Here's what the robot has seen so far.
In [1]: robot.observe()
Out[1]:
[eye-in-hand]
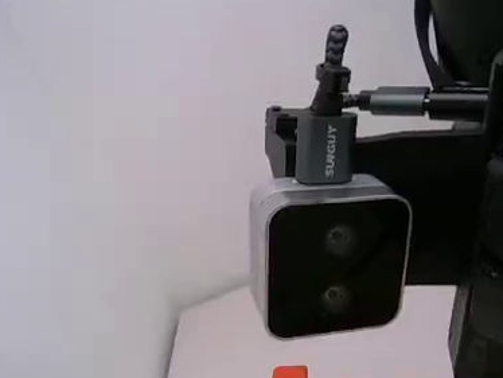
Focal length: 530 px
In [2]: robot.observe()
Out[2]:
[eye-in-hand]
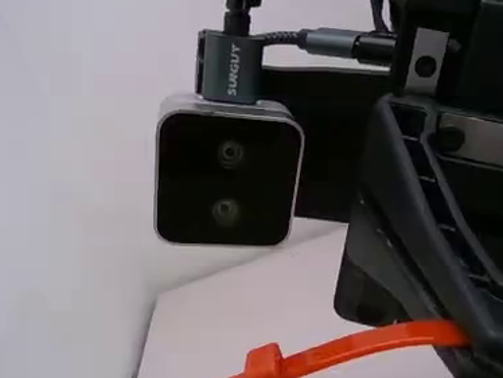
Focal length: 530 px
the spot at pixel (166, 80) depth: 862 millimetres.
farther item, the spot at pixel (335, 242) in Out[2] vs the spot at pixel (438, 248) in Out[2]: The spot at pixel (335, 242) in Out[2].
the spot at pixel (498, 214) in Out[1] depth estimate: 125 millimetres.
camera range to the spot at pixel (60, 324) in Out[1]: 601 millimetres.
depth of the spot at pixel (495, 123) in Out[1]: 138 millimetres.
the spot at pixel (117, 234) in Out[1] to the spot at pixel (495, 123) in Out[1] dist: 783 millimetres.
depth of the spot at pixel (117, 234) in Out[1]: 864 millimetres.
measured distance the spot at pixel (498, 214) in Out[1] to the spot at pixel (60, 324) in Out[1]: 569 millimetres.
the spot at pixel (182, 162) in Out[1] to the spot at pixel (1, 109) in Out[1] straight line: 304 millimetres.
